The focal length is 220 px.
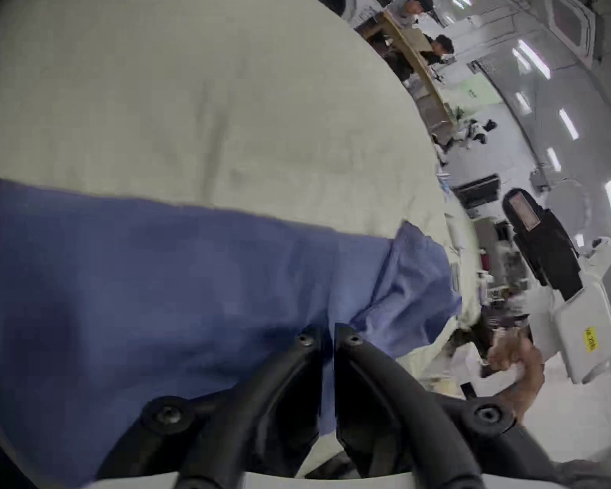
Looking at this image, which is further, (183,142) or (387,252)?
(387,252)

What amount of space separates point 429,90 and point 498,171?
383.0cm

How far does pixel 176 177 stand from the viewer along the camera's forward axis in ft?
0.349

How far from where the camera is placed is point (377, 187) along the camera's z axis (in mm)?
275

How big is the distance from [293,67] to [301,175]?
0.156m

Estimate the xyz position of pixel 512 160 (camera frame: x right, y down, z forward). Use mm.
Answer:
(4668, -1822, 3230)

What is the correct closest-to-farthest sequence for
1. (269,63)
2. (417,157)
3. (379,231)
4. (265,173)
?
(265,173) → (269,63) → (379,231) → (417,157)

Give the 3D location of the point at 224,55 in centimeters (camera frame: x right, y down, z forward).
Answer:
(-7.8, -16.6, 14.0)

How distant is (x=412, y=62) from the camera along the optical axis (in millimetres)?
1114

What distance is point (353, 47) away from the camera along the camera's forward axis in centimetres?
44.6

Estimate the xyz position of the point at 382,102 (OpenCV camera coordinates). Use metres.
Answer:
(0.178, -0.335, 0.428)

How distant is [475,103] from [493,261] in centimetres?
351.0

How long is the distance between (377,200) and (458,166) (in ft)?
16.624

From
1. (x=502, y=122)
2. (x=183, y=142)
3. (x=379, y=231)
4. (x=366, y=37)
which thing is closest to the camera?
(x=183, y=142)

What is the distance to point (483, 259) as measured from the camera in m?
2.584

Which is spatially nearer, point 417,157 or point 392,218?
point 392,218

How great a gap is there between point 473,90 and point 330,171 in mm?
5799

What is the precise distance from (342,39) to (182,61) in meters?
0.532

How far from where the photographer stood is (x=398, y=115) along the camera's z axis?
513mm

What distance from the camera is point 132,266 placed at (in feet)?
0.268

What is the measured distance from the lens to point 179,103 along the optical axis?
0.110 metres

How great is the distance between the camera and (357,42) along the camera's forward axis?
0.531 m

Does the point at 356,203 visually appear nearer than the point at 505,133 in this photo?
Yes
